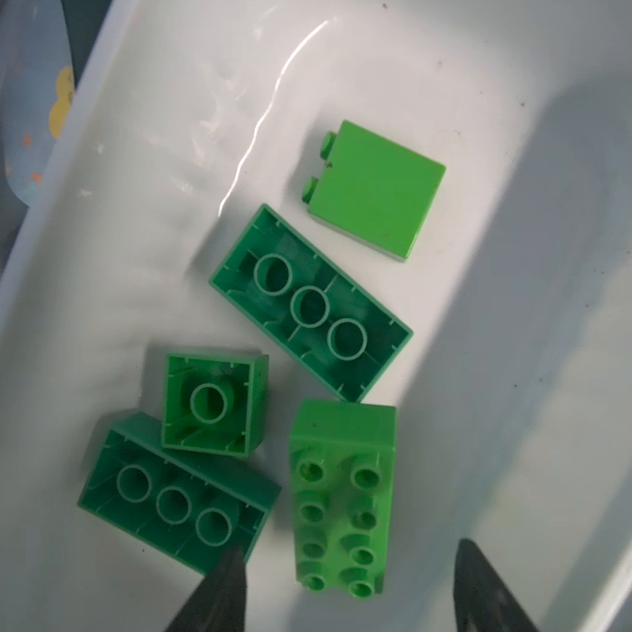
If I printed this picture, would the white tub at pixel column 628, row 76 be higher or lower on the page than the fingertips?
Higher.
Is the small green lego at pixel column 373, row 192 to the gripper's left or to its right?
Right.
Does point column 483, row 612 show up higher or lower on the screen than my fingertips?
Lower.
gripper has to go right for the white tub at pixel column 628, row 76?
Yes.
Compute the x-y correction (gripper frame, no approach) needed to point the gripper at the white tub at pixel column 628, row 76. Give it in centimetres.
Right by 8.2 cm, then up by 9.4 cm.
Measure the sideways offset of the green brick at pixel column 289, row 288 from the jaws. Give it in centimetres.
Left by 1.8 cm.
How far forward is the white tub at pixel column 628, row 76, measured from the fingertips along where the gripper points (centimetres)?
7.1 cm.
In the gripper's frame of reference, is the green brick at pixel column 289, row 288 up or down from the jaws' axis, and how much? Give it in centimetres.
Up by 3.5 cm.
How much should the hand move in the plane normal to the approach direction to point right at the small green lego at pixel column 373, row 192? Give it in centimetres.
Right by 1.1 cm, then up by 6.3 cm.
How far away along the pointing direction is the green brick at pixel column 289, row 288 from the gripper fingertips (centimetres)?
6.6 cm.
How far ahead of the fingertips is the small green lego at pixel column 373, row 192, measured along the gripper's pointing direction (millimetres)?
78 mm.
